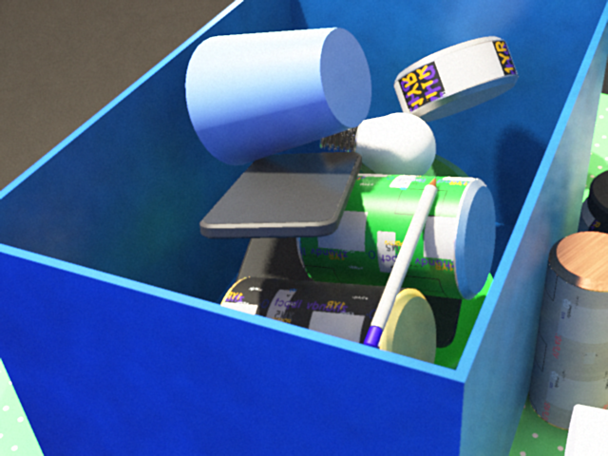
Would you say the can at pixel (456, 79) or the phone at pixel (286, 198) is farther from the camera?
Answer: The can
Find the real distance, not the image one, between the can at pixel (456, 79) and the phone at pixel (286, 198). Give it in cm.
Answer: 16.8 cm
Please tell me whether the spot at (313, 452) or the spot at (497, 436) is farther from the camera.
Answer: The spot at (497, 436)
